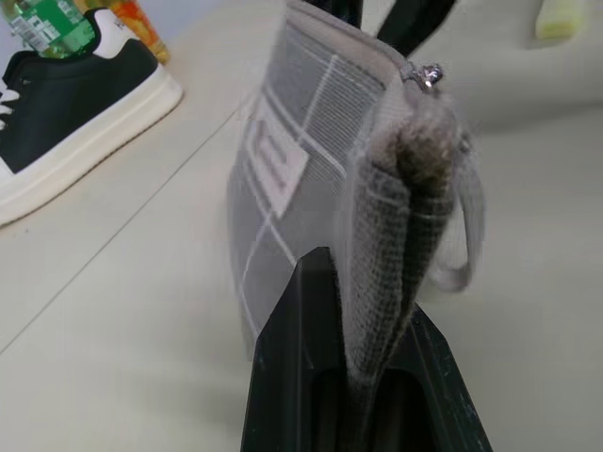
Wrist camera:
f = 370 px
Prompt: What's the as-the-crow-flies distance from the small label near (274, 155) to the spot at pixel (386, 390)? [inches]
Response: roughly 4 inches

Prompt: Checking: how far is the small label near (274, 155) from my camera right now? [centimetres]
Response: The depth is 14 centimetres.

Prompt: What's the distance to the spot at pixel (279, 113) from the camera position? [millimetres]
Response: It's roughly 140 millimetres from the lens.

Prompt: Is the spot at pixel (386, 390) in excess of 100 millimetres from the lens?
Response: No

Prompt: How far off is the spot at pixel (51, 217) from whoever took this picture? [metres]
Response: It's about 0.34 metres away.

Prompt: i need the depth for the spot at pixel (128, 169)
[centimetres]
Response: Its depth is about 34 centimetres.

